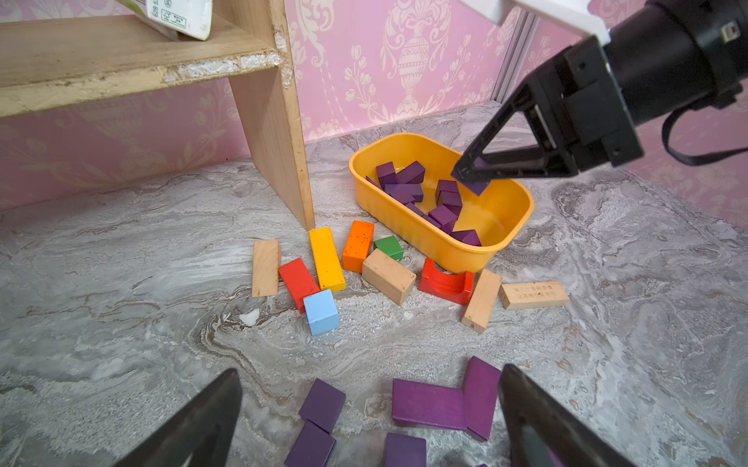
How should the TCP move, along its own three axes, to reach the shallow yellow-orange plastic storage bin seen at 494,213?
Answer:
Right: 19.2 centimeters, then down: 7.5 centimeters, then forward: 31.2 centimeters.
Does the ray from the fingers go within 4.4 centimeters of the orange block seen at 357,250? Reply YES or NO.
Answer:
NO.
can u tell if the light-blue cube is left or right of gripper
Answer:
Left.
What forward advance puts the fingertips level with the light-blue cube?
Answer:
Around 14.6 centimeters.
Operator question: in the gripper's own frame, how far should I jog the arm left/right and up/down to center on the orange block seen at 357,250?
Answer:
Left: 1.7 centimeters, then down: 8.0 centimeters.
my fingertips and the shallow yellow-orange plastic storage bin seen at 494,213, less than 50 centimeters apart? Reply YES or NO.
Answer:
YES.
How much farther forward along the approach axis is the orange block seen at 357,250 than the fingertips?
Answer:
Around 21.6 centimeters.
